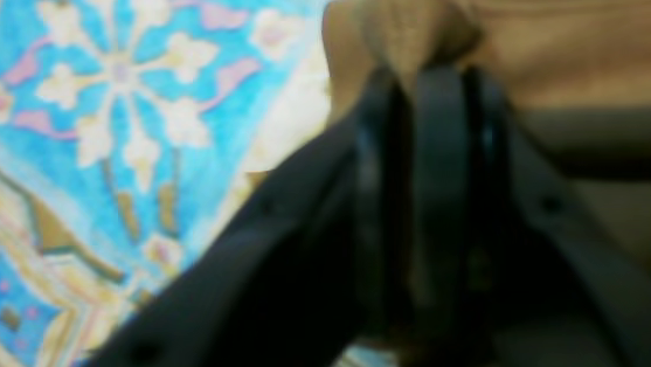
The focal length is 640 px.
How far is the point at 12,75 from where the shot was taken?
202mm

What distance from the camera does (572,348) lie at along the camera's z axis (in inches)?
2.92

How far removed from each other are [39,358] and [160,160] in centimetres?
8.4

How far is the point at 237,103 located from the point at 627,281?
0.12 meters

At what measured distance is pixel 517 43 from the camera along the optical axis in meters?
0.12

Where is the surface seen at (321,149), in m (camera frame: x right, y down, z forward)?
(0.000, -0.005, 0.099)

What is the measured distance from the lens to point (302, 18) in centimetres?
15.8

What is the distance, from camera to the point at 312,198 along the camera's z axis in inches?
3.55

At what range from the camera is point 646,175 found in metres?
0.12

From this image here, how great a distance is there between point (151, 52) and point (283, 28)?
1.60 inches

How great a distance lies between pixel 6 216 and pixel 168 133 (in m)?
0.07

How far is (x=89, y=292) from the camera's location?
20.6 cm

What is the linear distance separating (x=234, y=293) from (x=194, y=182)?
11.1cm

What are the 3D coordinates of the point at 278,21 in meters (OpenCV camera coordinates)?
(-0.011, -0.041, 0.160)

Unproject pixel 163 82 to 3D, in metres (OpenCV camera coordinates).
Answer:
(-0.043, -0.028, 0.179)

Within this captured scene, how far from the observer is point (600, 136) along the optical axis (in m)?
0.12

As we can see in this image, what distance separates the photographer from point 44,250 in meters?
0.21
